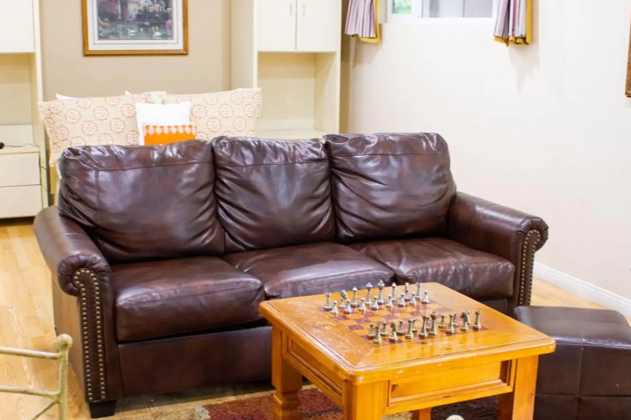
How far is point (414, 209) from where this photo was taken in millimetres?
4233

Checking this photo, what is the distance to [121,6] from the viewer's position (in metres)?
6.95

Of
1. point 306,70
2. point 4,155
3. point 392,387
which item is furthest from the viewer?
point 306,70

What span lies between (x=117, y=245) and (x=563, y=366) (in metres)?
1.83

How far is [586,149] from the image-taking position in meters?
4.88

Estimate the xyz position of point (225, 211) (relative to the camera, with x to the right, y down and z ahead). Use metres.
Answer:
(-0.39, 0.01, 3.99)

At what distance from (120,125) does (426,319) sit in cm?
376

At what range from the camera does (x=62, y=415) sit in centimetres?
154

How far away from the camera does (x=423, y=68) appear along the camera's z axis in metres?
6.46

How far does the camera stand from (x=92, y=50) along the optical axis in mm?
6913

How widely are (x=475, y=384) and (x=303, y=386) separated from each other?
132cm

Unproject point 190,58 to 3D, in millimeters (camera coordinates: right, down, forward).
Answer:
(-987, -1197, 7251)

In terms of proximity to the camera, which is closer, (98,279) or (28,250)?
(98,279)

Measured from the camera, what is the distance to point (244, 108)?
6310 mm

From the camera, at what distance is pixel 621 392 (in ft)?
10.1

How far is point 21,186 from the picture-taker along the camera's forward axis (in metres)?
6.32

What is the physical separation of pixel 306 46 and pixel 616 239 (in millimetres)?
3310

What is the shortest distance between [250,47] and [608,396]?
450 centimetres

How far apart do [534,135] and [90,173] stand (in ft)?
8.89

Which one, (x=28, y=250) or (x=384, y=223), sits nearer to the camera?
(x=384, y=223)

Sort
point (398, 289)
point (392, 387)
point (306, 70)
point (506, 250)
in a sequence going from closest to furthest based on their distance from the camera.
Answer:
point (392, 387) → point (398, 289) → point (506, 250) → point (306, 70)

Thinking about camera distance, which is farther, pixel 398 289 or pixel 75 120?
pixel 75 120

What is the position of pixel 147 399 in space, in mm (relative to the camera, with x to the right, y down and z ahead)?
(-661, 747, 3540)
